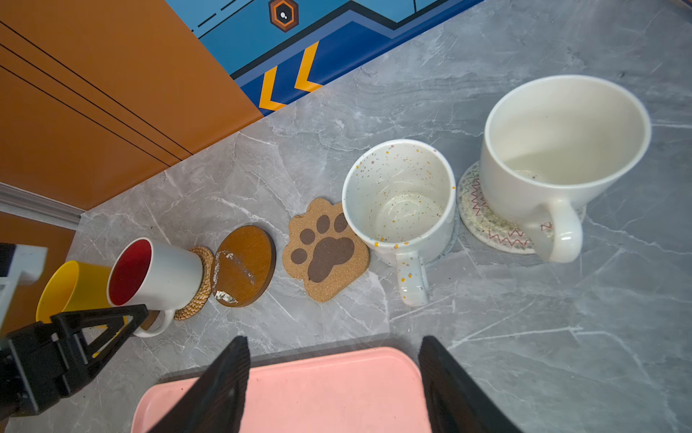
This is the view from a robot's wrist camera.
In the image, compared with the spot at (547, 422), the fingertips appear higher.
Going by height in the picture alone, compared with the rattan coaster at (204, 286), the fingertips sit lower.
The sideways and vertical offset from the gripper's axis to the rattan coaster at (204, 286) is 19.6 cm to the left and 17.3 cm down.
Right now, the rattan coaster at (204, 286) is 34.0 cm from the gripper tips.
